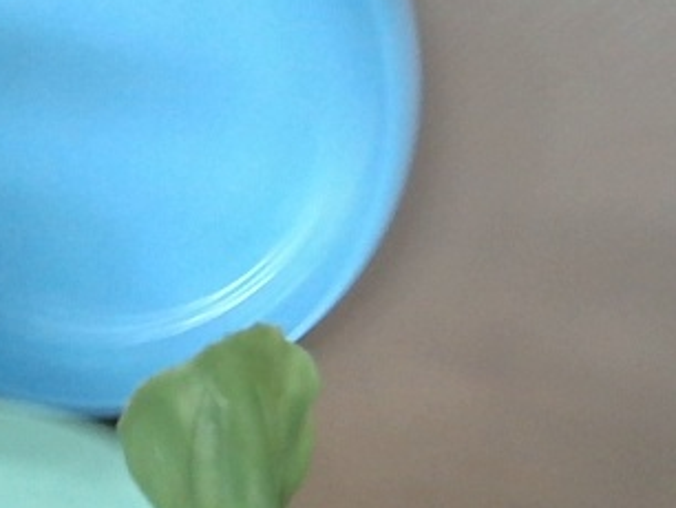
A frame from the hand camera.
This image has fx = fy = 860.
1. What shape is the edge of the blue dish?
Curved and rounded
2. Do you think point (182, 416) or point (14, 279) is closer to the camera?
Point (182, 416)
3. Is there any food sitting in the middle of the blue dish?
No, the part of the blue dish in view is empty.
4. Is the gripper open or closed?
Can't tell; no gripper fingers are clearly visible
